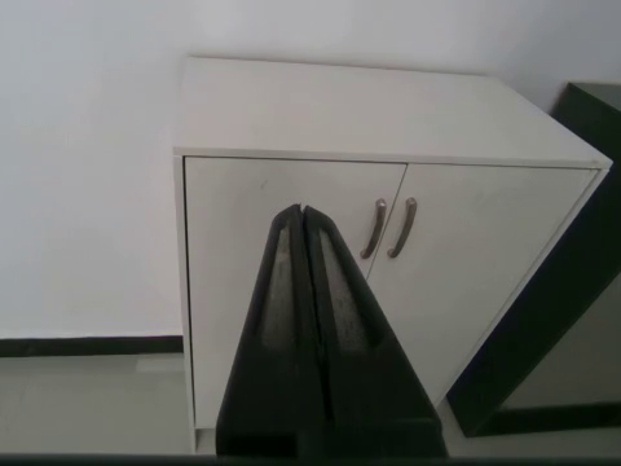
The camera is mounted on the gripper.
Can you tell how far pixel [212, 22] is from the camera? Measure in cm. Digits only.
63.6
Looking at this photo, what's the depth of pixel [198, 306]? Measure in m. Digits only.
0.574
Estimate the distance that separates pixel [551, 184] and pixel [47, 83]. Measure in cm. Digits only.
75.1
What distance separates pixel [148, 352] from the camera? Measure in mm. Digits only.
1096
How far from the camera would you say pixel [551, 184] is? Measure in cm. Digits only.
57.5
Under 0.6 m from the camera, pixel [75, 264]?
no
